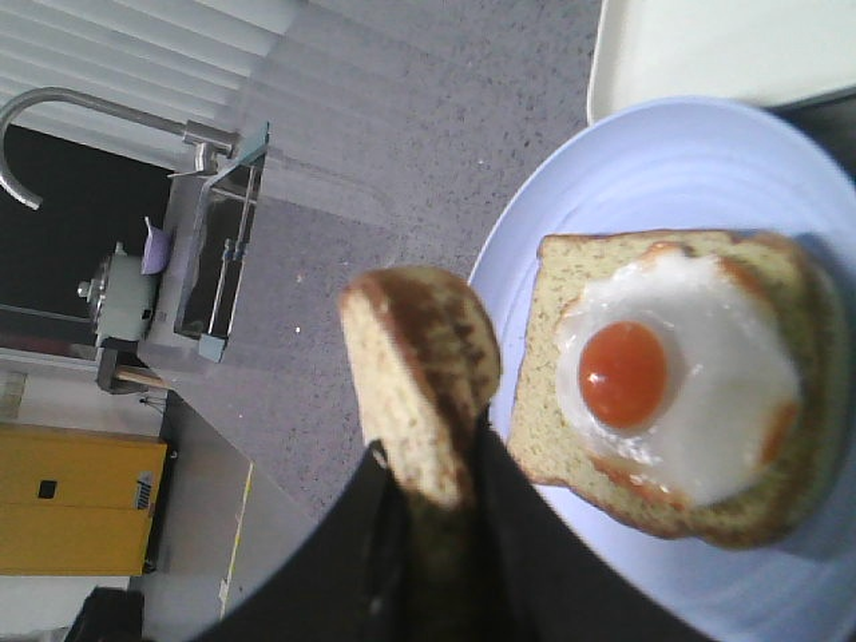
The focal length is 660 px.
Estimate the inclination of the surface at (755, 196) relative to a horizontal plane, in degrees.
27°.
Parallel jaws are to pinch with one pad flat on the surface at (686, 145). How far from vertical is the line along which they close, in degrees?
47°.
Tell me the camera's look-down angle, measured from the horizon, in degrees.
29°.
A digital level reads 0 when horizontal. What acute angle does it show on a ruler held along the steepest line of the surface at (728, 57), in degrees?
3°.
